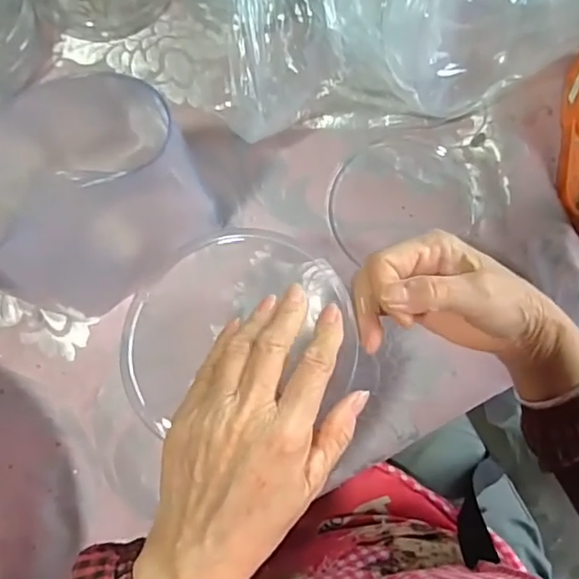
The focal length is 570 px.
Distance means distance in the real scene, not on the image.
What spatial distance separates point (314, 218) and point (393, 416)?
173 millimetres

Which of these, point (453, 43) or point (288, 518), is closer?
point (288, 518)

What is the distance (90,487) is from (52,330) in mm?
125

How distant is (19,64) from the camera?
0.53 meters

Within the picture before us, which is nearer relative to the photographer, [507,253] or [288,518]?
[288,518]

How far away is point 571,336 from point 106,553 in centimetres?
27.5

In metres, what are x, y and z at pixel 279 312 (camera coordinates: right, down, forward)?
(-0.005, 0.012, 0.300)

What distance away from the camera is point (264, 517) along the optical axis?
0.26m

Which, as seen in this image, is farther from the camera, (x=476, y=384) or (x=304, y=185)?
(x=304, y=185)

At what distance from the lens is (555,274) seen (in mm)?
427

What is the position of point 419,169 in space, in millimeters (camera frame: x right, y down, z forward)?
(113, -104, 483)

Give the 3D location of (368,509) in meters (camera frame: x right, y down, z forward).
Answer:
(0.070, 0.192, 0.490)

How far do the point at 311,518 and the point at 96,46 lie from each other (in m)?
0.46

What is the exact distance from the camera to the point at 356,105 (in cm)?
49.5

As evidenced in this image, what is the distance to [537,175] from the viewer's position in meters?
0.46

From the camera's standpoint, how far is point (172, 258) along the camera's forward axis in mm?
465

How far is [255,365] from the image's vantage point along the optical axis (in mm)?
275

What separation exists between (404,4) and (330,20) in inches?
2.27

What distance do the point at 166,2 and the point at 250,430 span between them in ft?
1.45

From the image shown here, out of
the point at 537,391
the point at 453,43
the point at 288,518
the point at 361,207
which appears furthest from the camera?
the point at 361,207

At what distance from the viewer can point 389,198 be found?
47.8 centimetres

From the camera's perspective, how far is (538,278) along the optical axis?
428mm

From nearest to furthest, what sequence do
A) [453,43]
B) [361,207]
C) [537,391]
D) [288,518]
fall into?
[288,518] → [537,391] → [453,43] → [361,207]
